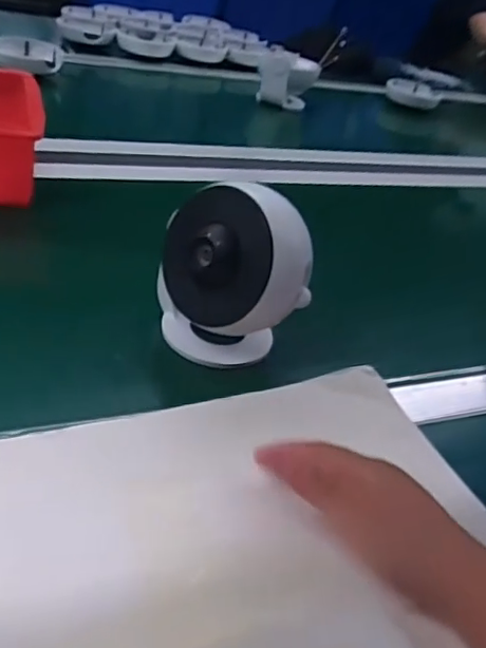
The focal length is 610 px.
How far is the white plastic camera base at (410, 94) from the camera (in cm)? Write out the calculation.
Opposite edges: (385, 88), (441, 100)
Physical span ≈ 12.1 cm
Span in pixels = sqrt((441 - 385)^2 + (100 - 88)^2) = 57 px
Depth = focal length * physical span / span in pixels = 610 * 12.1 / 57 = 129.5 cm
